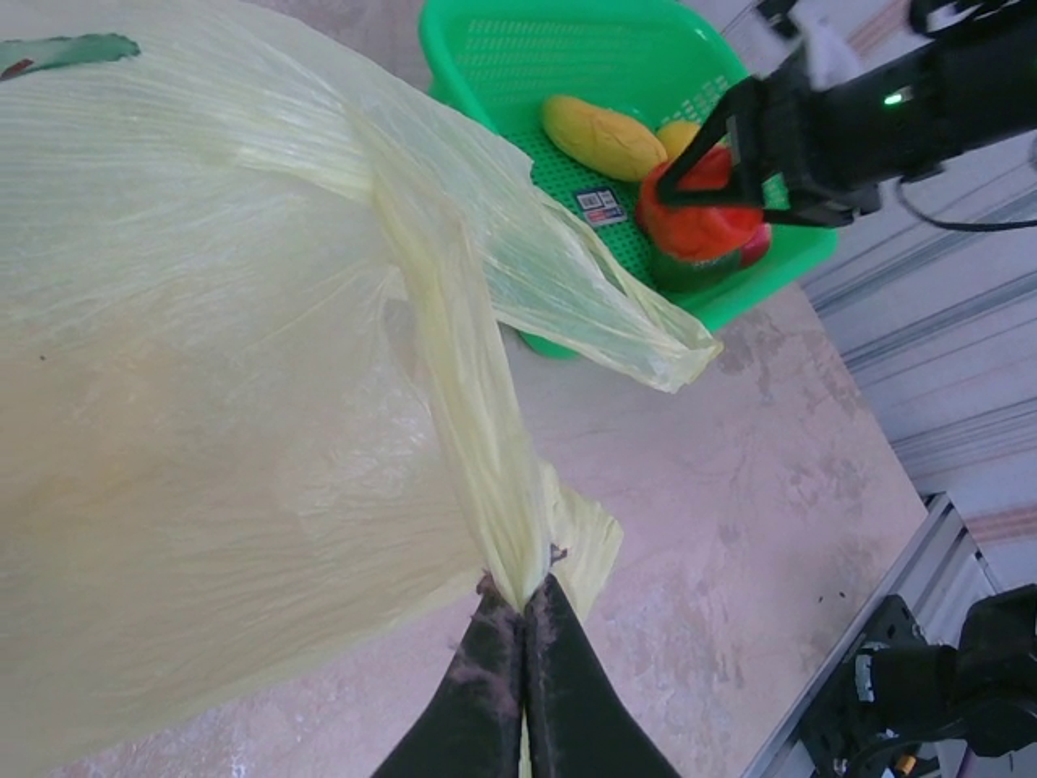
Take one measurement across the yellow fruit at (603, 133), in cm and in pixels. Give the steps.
Physical size ≈ 4.7 cm
Edges: (588, 167), (613, 113)
Size in the image = sqrt((613 - 588)^2 + (167 - 113)^2) = 60 px
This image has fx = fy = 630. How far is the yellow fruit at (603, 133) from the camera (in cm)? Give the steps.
Depth = focal length * physical size / size in the image = 630 * 4.7 / 60 = 49.4 cm
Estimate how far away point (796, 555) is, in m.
0.515
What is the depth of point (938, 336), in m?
0.674
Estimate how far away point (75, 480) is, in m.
0.260
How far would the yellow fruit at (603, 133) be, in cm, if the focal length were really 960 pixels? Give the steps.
Depth = focal length * physical size / size in the image = 960 * 4.7 / 60 = 75.2 cm
